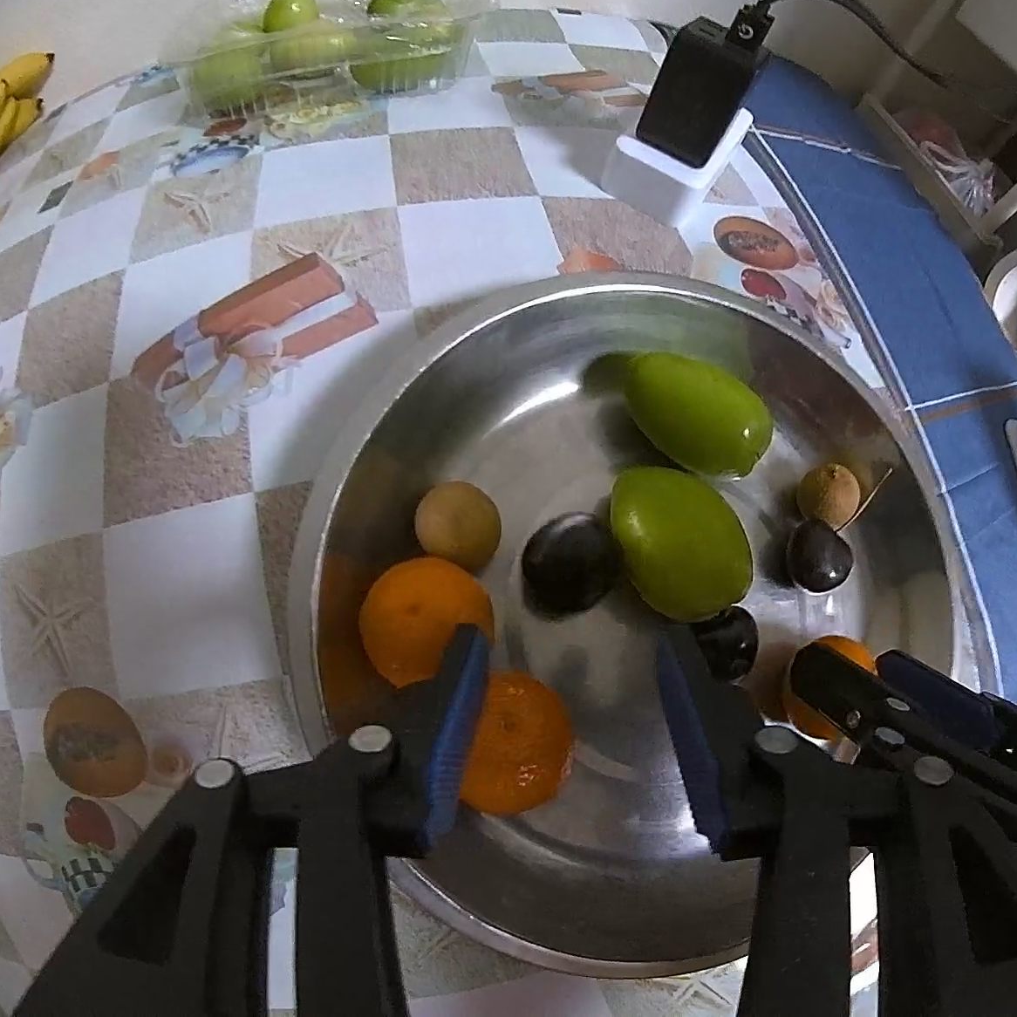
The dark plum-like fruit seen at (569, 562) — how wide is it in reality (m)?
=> 0.03 m
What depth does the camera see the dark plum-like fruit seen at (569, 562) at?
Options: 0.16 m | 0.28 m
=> 0.16 m
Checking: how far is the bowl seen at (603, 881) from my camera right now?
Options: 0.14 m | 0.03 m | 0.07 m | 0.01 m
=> 0.14 m
